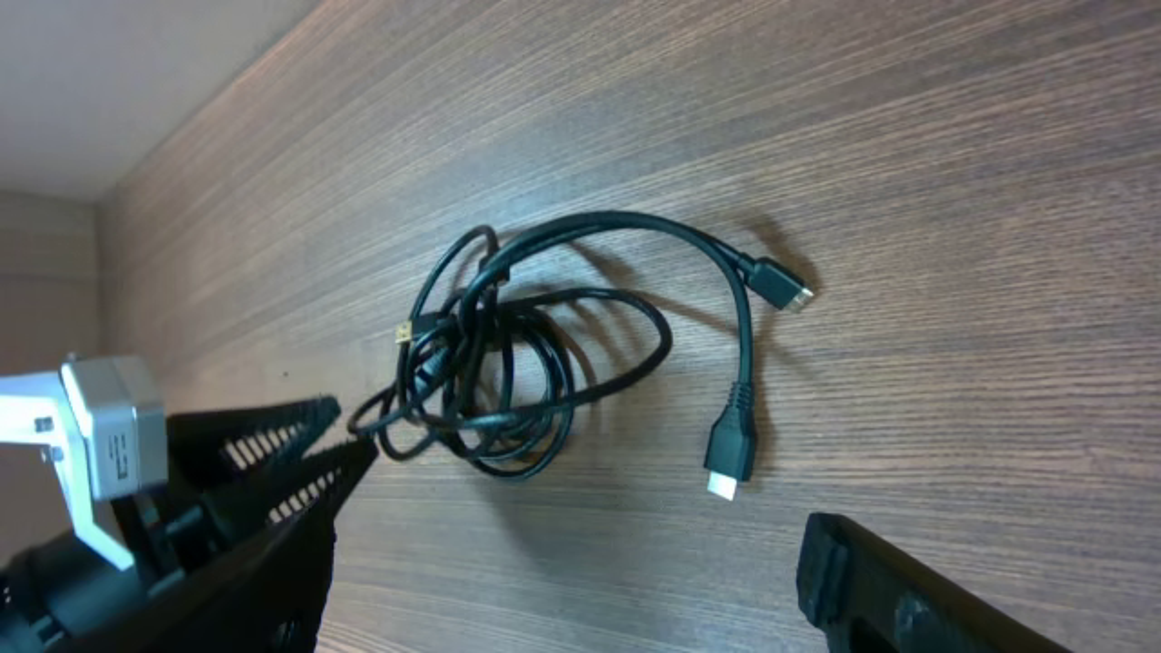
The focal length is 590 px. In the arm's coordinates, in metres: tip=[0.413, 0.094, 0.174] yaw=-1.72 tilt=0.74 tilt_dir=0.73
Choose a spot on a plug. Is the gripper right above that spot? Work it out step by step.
Plug: at (731, 447)
Where the gripper would land: (828, 415)
Offset right in the picture ≈ -0.038 m
Offset up in the picture ≈ -0.016 m
Picture right, in the arm's axes = (cos(yaw), sin(yaw)) = (cos(-1.72), sin(-1.72)) = (-0.149, -0.989)
Picture up, in the arm's axes = (-sin(yaw), cos(yaw)) = (0.989, -0.149)
Move = offset right * picture right + offset up * picture up = -0.038 * (-0.149, -0.989) + (-0.016) * (0.989, -0.149) = (-0.010, 0.040) m
Goal = tip + move = (0.413, 0.094) + (-0.010, 0.040) = (0.403, 0.134) m
Length of the move = sqrt((-0.010)^2 + 0.040^2) = 0.041 m
Lined up (within 0.02 m)? 0.041 >= 0.02, so no
